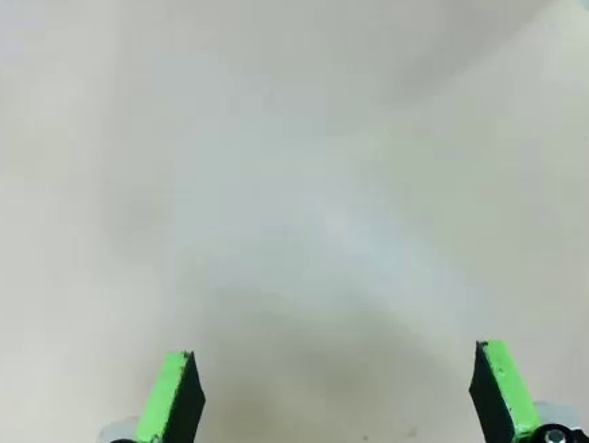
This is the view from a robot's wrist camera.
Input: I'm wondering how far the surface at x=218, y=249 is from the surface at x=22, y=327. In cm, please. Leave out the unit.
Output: 11.8
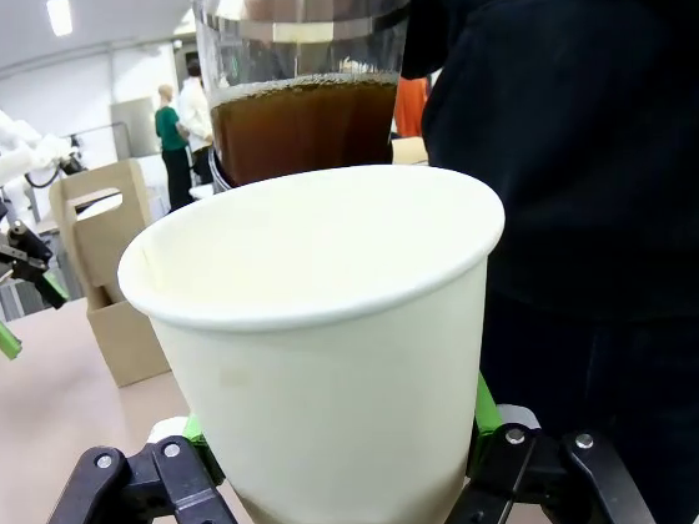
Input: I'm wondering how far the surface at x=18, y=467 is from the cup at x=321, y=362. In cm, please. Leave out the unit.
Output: 41.7
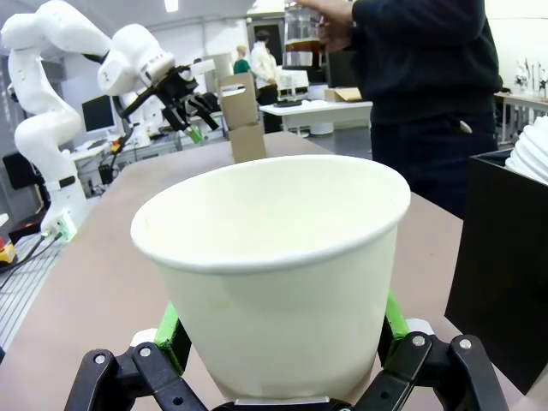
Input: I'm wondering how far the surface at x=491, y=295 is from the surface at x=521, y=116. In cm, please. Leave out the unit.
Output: 582.0
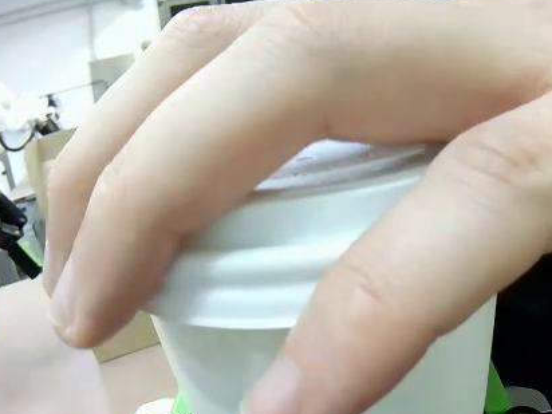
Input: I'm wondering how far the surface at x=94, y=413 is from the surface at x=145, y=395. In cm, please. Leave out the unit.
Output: 4.9
